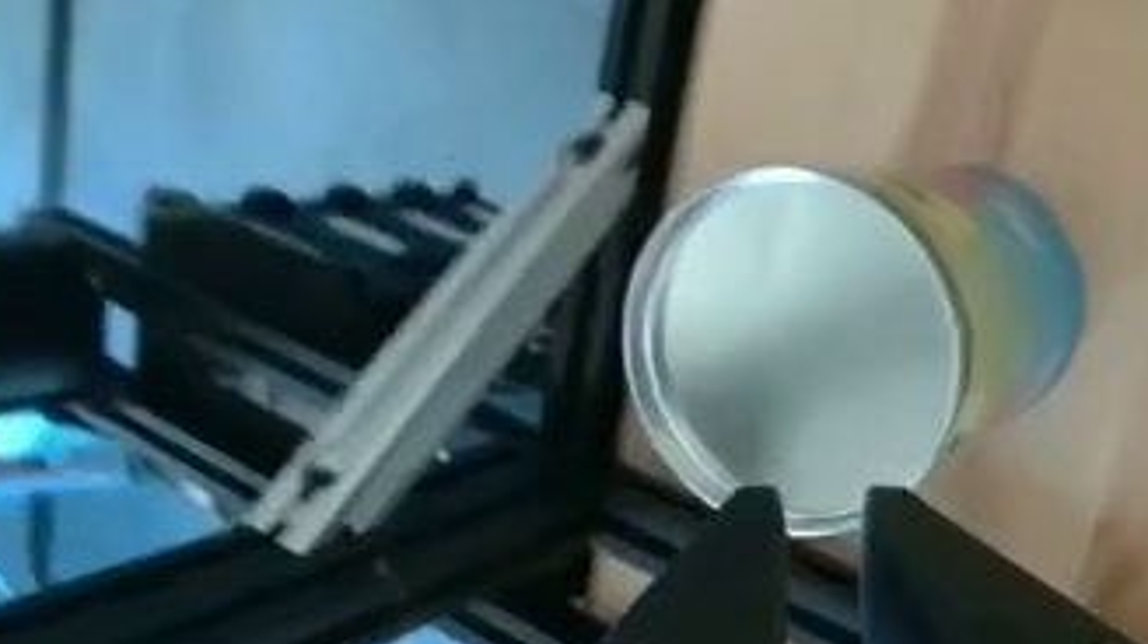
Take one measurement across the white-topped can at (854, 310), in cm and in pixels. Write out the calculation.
Actual size ~ 6.5 cm
Opposite edges: (854, 176), (854, 537)
Size in pixels = 537 - 176 = 361 px
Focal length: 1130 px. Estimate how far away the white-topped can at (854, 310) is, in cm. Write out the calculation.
Depth = focal length * actual size / size in pixels = 1130 * 6.5 / 361 = 20.3 cm
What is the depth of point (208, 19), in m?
1.542
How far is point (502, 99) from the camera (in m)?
1.286
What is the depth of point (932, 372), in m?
0.189
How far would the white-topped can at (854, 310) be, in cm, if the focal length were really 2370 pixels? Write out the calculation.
Depth = focal length * actual size / size in pixels = 2370 * 6.5 / 361 = 42.7 cm
